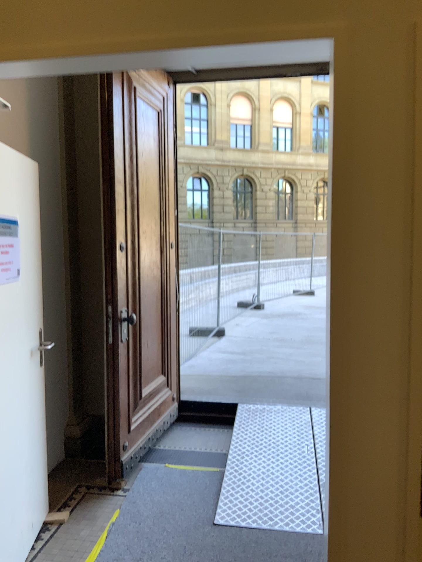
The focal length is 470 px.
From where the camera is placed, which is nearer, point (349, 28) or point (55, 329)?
point (349, 28)

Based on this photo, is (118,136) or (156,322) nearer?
(118,136)

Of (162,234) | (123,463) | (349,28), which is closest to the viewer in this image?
(349,28)

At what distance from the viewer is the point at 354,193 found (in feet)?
3.39

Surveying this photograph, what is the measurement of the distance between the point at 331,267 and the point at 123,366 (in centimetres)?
218

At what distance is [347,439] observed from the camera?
41.9 inches

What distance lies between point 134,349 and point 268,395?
1.62 meters

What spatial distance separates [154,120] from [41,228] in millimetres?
1116

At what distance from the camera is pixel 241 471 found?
3.06m

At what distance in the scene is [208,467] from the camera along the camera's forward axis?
3.26m

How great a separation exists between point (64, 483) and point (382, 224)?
110 inches

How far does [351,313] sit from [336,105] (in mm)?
455

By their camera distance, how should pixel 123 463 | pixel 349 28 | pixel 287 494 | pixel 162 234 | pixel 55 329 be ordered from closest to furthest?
1. pixel 349 28
2. pixel 287 494
3. pixel 123 463
4. pixel 55 329
5. pixel 162 234

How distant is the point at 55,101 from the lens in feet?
11.0

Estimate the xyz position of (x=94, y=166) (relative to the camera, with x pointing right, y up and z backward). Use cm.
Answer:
(-87, 81, -357)

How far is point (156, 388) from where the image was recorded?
3523 millimetres

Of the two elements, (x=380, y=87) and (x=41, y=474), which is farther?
(x=41, y=474)

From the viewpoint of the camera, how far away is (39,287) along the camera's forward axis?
301 centimetres

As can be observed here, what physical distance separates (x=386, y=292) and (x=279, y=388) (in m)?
3.58

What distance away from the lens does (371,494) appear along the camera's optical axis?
1.07 meters

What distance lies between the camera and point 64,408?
345 centimetres

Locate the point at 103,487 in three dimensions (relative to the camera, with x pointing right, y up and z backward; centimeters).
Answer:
(-67, -133, -296)

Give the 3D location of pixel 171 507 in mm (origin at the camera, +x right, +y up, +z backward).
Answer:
(-225, -1353, -2758)
